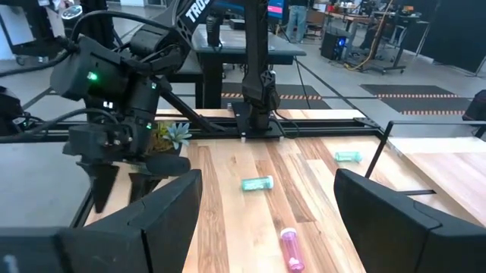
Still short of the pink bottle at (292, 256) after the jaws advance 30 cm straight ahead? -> No
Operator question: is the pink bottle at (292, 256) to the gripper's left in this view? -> No
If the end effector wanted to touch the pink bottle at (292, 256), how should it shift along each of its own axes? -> 6.2 cm to the right, then 25.4 cm down, then 20.0 cm forward
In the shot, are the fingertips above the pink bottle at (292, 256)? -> Yes
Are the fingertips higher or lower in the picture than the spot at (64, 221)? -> Higher
